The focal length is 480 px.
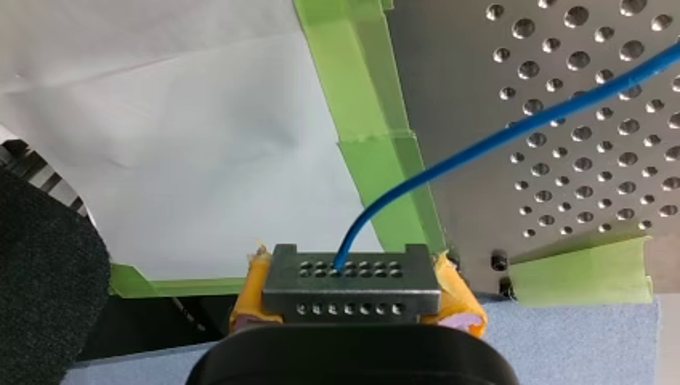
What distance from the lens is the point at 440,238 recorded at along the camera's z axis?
12.22 inches

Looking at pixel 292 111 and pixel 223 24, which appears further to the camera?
pixel 292 111

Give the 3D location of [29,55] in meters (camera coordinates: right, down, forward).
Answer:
(-0.191, -0.092, 0.296)

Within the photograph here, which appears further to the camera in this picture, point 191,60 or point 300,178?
point 300,178

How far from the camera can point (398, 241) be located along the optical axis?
322 mm

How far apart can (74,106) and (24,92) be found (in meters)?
0.040

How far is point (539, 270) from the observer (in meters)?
0.304

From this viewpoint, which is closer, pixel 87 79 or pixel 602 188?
pixel 602 188

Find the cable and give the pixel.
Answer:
(497, 140)

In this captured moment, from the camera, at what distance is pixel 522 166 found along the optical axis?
25.5 cm

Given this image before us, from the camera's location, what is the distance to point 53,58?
0.292m

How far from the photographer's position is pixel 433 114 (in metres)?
0.242

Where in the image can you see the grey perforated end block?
(350, 281)

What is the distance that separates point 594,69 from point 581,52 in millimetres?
10

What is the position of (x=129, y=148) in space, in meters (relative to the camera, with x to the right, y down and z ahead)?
(-0.146, -0.039, 0.332)

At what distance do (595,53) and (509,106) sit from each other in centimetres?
4.1

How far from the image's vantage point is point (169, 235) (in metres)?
0.387

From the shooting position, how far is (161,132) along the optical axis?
308mm

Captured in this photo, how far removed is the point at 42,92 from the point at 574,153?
1.065 feet
